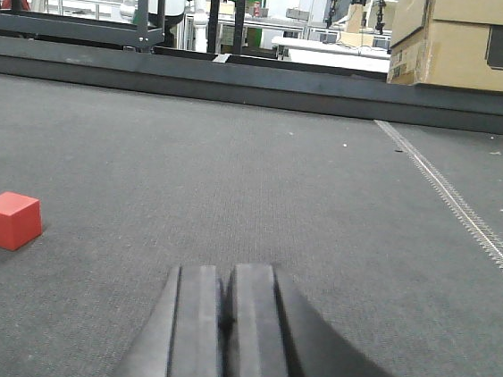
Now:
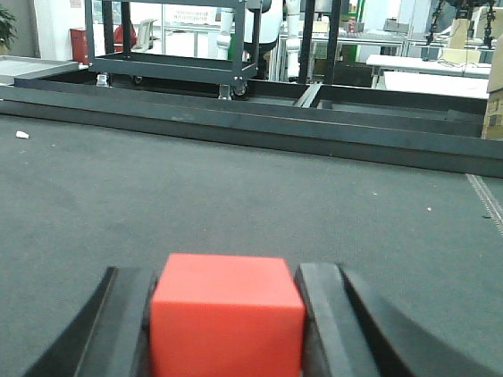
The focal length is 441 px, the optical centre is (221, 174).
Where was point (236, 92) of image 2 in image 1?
[142, 51]
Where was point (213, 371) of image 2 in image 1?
out of view
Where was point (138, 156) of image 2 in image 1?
[24, 98]
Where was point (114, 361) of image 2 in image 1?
out of view
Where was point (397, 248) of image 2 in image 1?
[317, 176]
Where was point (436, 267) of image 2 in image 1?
[358, 190]
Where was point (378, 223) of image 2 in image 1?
[296, 156]
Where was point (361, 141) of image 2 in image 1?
[275, 87]
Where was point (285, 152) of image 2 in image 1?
[196, 99]
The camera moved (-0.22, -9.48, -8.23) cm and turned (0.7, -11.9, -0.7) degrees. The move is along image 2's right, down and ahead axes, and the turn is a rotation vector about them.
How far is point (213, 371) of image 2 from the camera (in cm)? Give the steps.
Same point in image 1: out of view, so can't triangulate
Depth ≈ 9.7 cm
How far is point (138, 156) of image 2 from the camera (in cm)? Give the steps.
Same point in image 1: (24, 98)
Lens distortion: small
Without the rotation = (24, 98) rotated by (-0.7, 11.9, 0.7) degrees = (127, 107)
Shift in y = 107 - 156 = -49 px
Pixels from centre = 107 - 174 = -67 px
Depth = (focal length * move down - pixels from centre * move ahead) / shift = (441 * (-9.48) - (-67) * (-8.23)) / (-49) = (-4180.68 - 551.41) / (-49) = -4732.09 / (-49) = 96.6 cm
